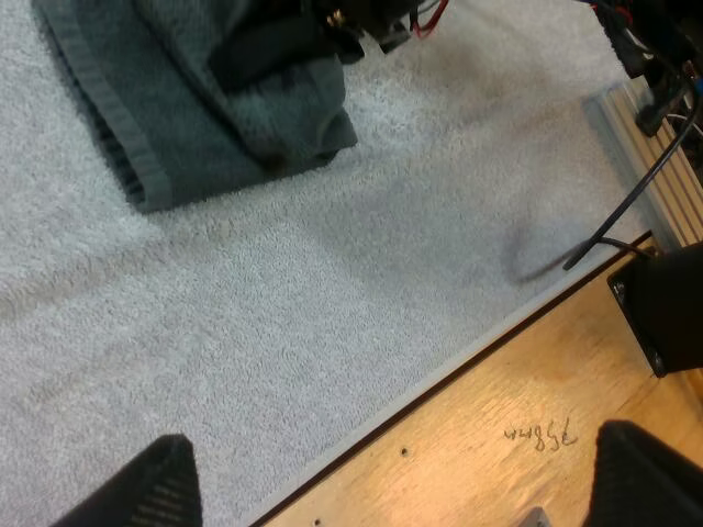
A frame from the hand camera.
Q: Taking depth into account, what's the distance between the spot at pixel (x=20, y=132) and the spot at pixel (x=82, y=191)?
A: The distance is about 4.0cm.
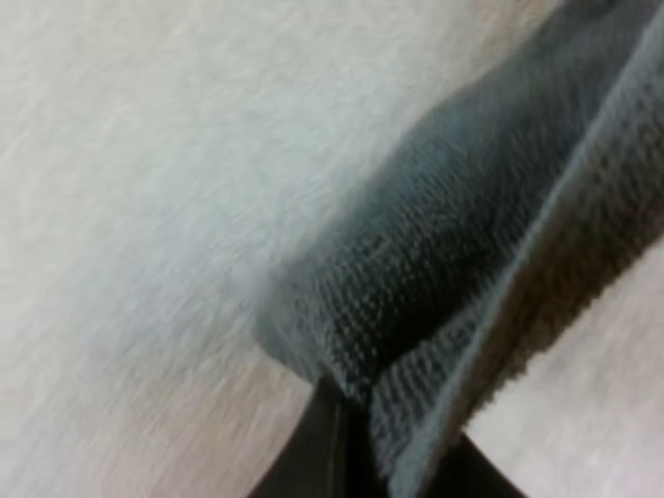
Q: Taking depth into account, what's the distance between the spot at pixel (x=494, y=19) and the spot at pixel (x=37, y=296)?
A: The distance is about 30.9cm.
